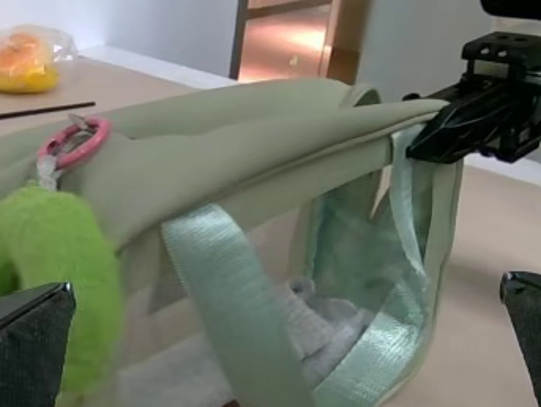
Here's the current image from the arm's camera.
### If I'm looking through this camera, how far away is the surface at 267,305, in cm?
19.0 centimetres

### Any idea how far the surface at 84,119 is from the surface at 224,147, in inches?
1.9 inches

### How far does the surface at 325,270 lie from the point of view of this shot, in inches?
12.6 inches

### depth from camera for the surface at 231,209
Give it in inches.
7.7 inches

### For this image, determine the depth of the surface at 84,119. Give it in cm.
20.5 centimetres

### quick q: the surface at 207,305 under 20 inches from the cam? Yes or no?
yes

